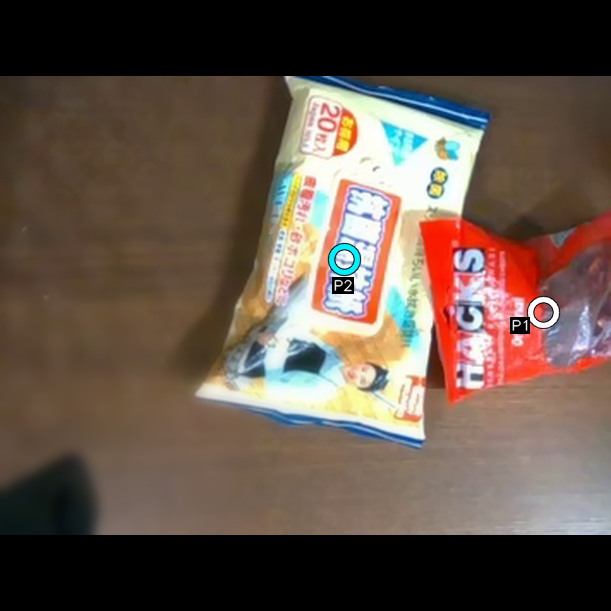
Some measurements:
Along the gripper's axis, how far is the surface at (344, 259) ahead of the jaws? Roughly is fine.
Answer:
24 cm
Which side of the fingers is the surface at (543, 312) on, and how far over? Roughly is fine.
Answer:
11 cm to the right
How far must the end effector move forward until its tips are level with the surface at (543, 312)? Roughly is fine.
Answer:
23 cm
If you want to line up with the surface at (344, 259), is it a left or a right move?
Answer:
Left
